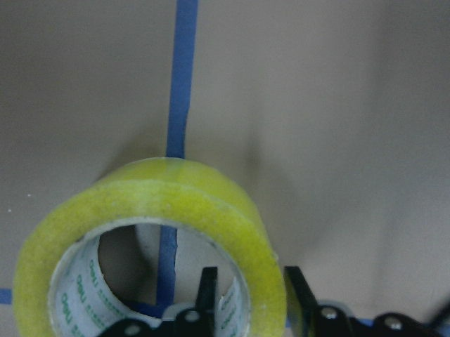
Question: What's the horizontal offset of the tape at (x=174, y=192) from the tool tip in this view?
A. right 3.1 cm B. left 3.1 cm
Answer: B. left 3.1 cm

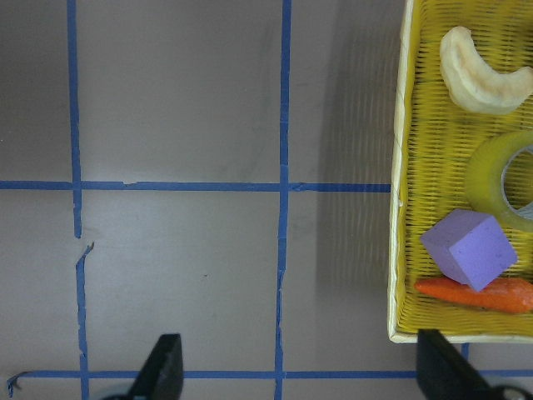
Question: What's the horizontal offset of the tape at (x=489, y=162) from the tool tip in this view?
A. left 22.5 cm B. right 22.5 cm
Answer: B. right 22.5 cm

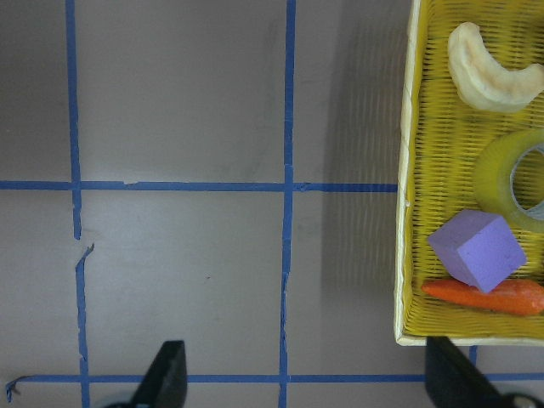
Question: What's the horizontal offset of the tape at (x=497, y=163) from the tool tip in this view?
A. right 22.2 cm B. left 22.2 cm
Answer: A. right 22.2 cm

